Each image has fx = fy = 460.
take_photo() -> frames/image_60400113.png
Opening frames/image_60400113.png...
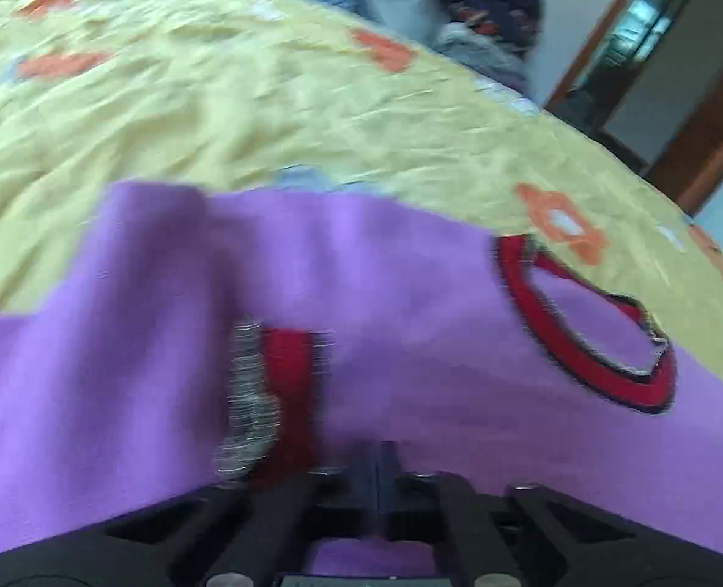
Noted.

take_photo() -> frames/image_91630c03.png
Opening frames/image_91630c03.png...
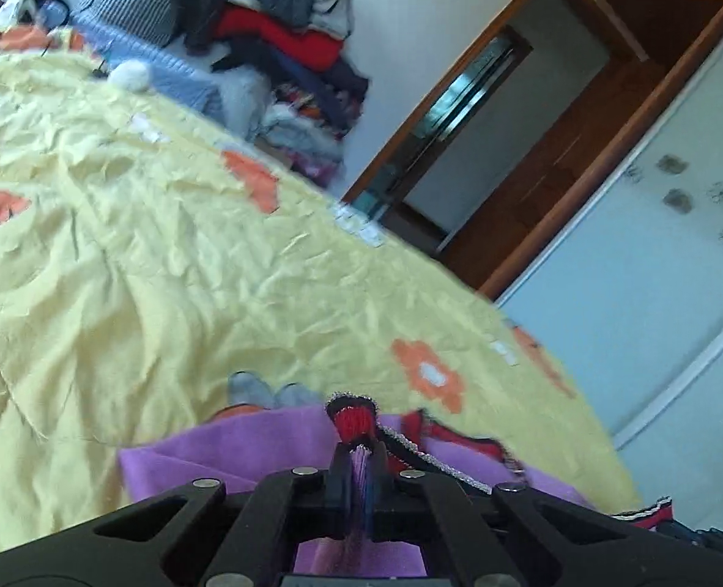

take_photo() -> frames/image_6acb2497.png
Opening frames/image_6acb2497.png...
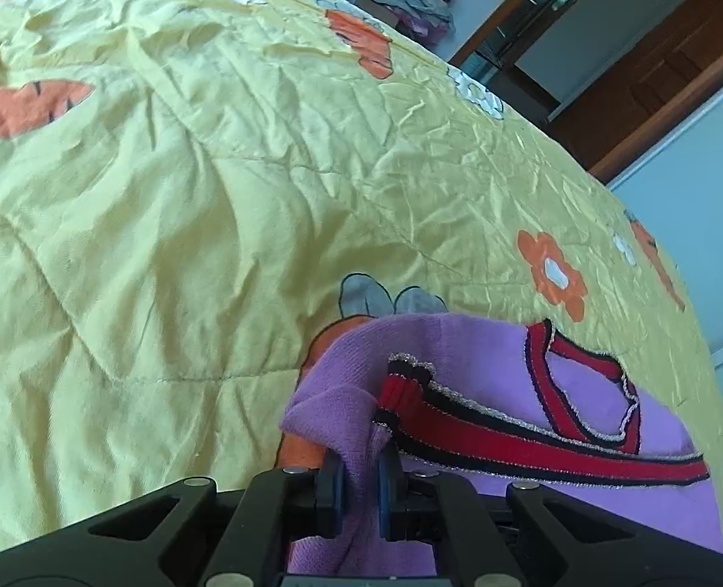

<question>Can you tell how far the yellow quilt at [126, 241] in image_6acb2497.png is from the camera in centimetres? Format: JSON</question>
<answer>{"estimate_cm": 18.3}</answer>
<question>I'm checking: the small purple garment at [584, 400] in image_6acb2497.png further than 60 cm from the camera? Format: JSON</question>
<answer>{"estimate": false}</answer>
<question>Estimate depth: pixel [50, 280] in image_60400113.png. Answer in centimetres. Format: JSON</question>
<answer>{"estimate_cm": 16.4}</answer>
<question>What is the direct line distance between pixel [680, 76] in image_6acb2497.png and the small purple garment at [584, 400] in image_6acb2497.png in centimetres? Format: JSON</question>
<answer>{"estimate_cm": 222.3}</answer>
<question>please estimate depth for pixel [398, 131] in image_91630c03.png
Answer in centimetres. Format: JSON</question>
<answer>{"estimate_cm": 242.1}</answer>
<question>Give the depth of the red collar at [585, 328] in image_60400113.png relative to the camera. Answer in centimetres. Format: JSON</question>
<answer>{"estimate_cm": 27.1}</answer>
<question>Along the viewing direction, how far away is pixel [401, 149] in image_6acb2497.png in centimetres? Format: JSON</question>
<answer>{"estimate_cm": 36.7}</answer>
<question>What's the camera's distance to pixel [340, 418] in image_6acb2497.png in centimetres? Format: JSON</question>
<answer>{"estimate_cm": 14.5}</answer>
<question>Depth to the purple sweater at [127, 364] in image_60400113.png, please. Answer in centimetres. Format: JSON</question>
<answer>{"estimate_cm": 12.1}</answer>
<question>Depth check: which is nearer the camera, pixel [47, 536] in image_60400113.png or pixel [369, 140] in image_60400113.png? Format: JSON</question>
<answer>{"estimate": "pixel [47, 536] in image_60400113.png"}</answer>
